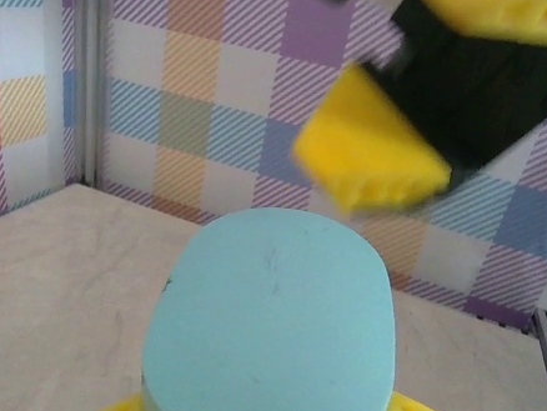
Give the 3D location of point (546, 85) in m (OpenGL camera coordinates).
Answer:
(0.090, 0.039, -0.166)

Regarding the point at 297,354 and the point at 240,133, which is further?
the point at 240,133

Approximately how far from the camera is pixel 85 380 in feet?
1.381

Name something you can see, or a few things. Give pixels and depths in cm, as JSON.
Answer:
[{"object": "case", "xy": [270, 351], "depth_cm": 7.0}]

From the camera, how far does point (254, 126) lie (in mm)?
740

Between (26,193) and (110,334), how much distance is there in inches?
13.90

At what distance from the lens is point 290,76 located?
2.300ft

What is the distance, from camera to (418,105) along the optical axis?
197mm

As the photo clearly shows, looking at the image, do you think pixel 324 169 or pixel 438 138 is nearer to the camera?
pixel 324 169

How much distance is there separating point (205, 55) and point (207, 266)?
0.689m

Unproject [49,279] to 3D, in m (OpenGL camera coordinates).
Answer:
(-0.255, -0.084, -0.545)

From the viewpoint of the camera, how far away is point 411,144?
178 millimetres

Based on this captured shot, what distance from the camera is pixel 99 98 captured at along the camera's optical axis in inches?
31.07

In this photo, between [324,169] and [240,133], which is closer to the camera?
[324,169]

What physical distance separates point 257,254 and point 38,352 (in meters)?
0.431

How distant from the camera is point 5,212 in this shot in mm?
693

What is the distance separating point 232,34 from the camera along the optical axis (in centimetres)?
70.8

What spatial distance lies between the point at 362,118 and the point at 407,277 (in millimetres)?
605
